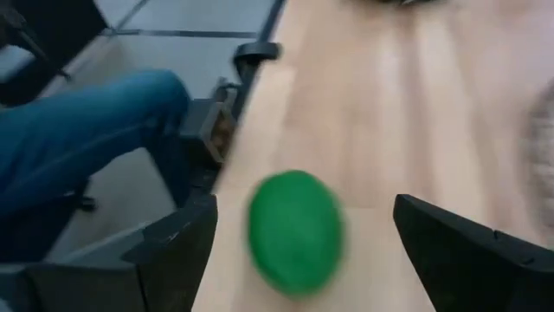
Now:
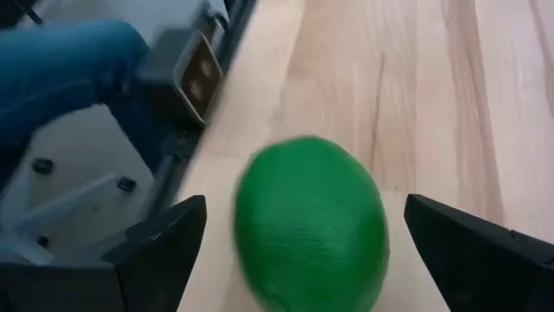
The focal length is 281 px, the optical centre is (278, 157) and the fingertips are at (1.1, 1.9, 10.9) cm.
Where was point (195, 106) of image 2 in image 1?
[217, 152]
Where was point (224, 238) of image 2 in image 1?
[238, 244]
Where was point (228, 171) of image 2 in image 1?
[239, 197]
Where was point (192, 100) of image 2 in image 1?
[215, 148]
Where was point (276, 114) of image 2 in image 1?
[275, 156]
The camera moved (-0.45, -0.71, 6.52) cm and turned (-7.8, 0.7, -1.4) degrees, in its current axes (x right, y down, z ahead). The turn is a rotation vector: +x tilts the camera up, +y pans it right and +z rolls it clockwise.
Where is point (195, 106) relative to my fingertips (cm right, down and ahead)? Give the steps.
In image 1: (217, 152)
Lens distortion: small
Without the rotation = (217, 152) rotated by (7.8, -0.7, 1.4) degrees = (213, 112)
Disparity in x = 213 − 195 = 18 px
Pixels from centre = 213 − 278 = -65 px
Depth = (focal length × move right − pixels from centre × move ahead) / disparity = (281 × (-0.45) − (-65) × 6.52) / 18 = (-126.45 − (-423.8)) / 18 = 297.35 / 18 = 16.5 cm
Right of the camera = (x − centre x) × depth / focal length = (195 − 278) × 16.5 / 281 = -4.9 cm
Down from the camera = (y − centre y) × depth / focal length = (106 − 157) × 16.5 / 281 = -3.0 cm
Offset = (right, down, depth) − fingertips = (-4.9, -3.0, 16.5) − (1.1, 1.9, 10.9) = (-6.0, -4.9, 5.6) cm
Is that point where the fingertips would close? no
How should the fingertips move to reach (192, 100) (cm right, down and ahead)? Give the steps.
In image 1: (215, 148)
Lens distortion: small
Without the rotation = (215, 148) rotated by (7.8, -0.7, 1.4) degrees = (211, 108)
Disparity in x = 211 − 192 = 19 px
Pixels from centre = 211 − 278 = -67 px
Depth = (focal length × move right − pixels from centre × move ahead) / disparity = (281 × (-0.45) − (-67) × 6.52) / 19 = (-126.45 − (-436.84)) / 19 = 310.39 / 19 = 16.3 cm
Right of the camera = (x − centre x) × depth / focal length = (192 − 278) × 16.3 / 281 = -5.0 cm
Down from the camera = (y − centre y) × depth / focal length = (100 − 157) × 16.3 / 281 = -3.3 cm
Offset = (right, down, depth) − fingertips = (-5.0, -3.3, 16.3) − (1.1, 1.9, 10.9) = (-6.1, -5.2, 5.4) cm
Is that point where the fingertips would close? no
